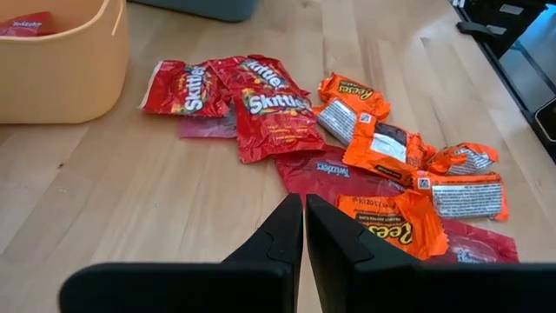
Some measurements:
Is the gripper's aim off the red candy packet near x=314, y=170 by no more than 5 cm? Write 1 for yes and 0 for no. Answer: 1
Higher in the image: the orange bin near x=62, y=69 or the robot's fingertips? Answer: the orange bin near x=62, y=69
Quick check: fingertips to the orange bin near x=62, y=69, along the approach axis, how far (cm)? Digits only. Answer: 8
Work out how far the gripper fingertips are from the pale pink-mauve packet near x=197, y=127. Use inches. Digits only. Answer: 6
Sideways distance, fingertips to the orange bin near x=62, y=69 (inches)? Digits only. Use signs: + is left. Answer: 6
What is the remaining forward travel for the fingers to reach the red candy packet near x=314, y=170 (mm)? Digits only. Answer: 102
